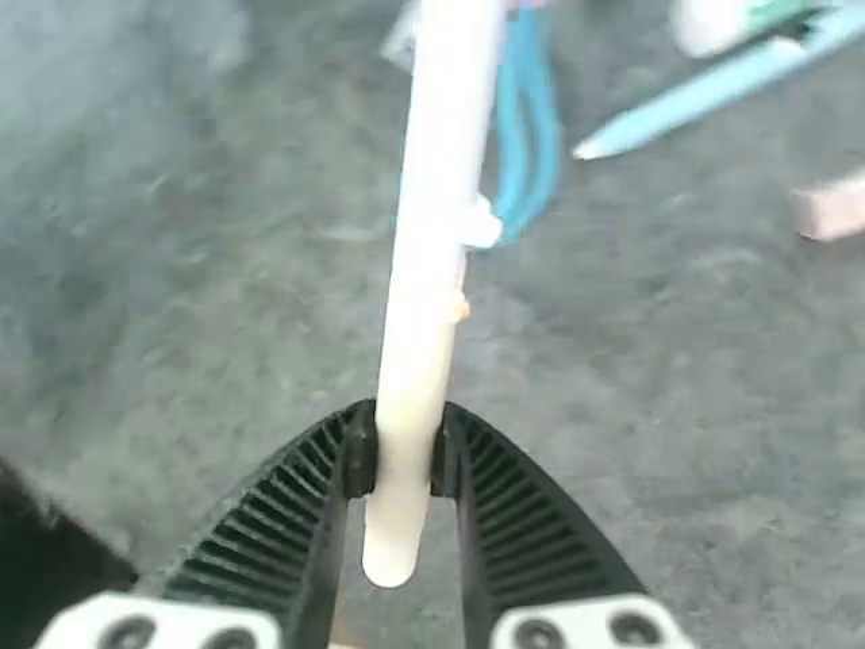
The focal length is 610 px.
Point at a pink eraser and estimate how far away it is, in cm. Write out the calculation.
Pixel: (831, 208)
Edges: (825, 183), (843, 237)
Span in pixels = √((843 - 825)² + (237 - 183)²) = 57 px
Actual span ≈ 2.0 cm
Distance from the camera = focal length × actual span / span in pixels = 610 × 2.0 / 57 = 21.4 cm
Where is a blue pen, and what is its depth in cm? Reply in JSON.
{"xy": [703, 95], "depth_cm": 20.3}
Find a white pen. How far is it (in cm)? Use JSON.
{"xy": [433, 244], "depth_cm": 11.4}
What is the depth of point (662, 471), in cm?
24.7
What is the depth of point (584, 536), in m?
0.094
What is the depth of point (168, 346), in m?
0.226
